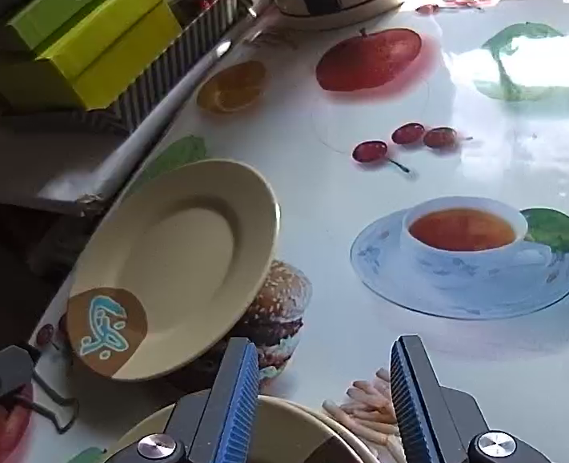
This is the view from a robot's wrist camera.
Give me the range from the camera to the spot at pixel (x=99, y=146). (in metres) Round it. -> 0.45m
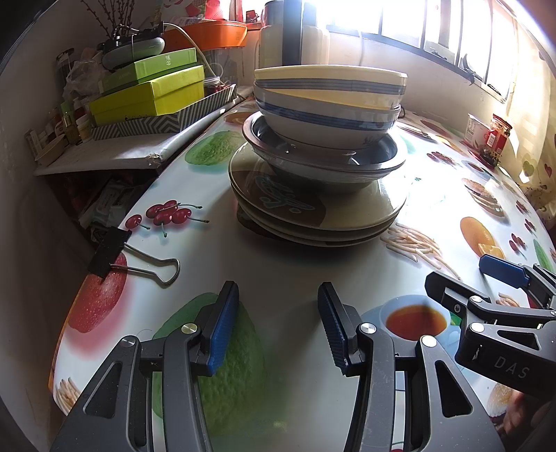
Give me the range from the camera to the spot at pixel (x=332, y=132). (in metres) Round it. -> 0.11m
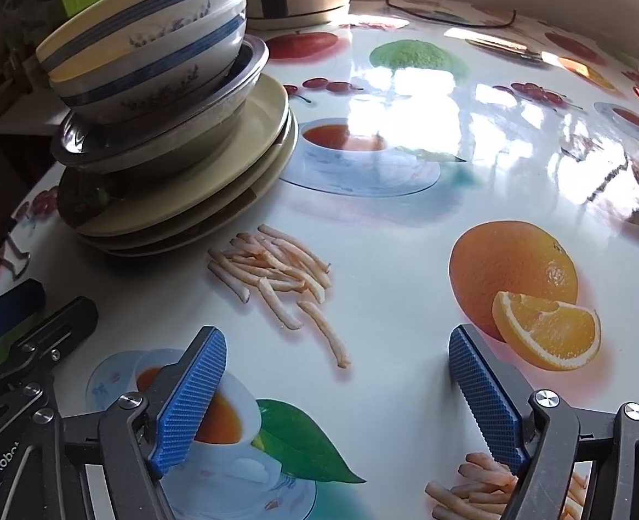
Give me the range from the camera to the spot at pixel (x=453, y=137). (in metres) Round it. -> 0.18m
